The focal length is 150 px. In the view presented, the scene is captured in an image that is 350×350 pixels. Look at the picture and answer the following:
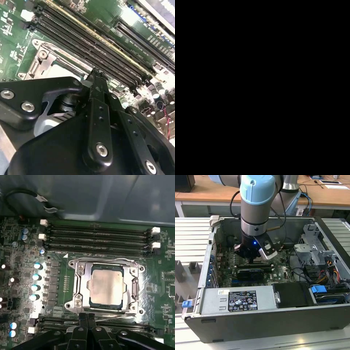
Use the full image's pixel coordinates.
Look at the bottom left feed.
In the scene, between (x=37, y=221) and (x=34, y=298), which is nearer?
(x=34, y=298)

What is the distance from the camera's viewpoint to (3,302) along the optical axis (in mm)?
175

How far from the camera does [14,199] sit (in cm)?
16.4

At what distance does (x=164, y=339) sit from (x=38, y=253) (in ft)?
0.640

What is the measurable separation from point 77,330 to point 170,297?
5.72 inches

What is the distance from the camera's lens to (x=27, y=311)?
0.590 feet

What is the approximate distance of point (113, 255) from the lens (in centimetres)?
19.9

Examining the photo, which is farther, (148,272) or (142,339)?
(148,272)

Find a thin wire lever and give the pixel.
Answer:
(116, 317)

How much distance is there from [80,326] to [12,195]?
15.4 centimetres

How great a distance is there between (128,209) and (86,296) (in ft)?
0.387

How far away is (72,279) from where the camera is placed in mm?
191

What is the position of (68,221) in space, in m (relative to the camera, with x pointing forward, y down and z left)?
(0.205, -0.059, 0.028)

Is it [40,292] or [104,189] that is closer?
[104,189]

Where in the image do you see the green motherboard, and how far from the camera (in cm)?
[171, 285], 19.9 cm

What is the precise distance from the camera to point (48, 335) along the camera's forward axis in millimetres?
99

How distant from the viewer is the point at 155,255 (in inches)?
7.39

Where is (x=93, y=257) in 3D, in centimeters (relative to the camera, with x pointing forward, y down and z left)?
(19.8, -0.7, -0.8)

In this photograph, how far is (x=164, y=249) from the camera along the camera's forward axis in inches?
8.15
